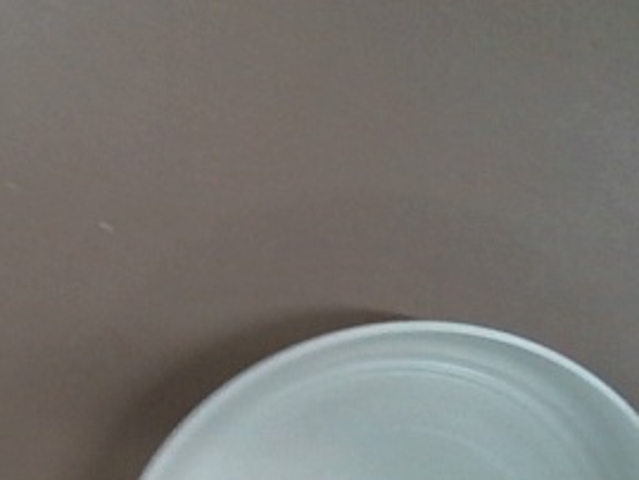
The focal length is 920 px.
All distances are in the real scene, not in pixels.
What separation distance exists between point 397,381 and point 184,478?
0.255ft

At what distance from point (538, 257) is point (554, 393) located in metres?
0.05

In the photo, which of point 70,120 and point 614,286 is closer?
point 70,120

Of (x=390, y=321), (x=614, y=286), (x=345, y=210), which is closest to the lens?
(x=390, y=321)

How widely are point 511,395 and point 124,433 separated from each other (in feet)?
0.42

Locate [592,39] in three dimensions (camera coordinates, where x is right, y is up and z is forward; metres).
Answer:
(0.086, 0.064, 0.325)

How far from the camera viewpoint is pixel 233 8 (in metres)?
0.30

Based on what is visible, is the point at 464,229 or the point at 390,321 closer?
the point at 390,321

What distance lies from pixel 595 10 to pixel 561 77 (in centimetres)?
2.3

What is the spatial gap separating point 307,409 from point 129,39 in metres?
0.13

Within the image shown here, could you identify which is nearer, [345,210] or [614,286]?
[345,210]

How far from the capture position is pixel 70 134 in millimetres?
294

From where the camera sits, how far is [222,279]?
30.8cm

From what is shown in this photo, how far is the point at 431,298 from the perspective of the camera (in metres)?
0.32

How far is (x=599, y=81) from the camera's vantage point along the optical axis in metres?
0.33

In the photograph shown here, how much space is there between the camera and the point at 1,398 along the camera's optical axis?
0.30 meters

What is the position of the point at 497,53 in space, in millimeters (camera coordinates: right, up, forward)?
(56, 60, 320)

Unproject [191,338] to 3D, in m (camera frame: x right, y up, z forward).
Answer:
(-0.043, -0.033, 0.307)

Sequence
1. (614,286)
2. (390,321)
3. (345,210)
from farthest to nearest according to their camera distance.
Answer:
(614,286) > (345,210) > (390,321)

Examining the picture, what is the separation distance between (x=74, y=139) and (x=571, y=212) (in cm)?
16.7

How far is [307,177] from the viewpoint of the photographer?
0.31m

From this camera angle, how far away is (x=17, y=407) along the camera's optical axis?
298mm

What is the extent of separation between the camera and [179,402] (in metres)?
0.31
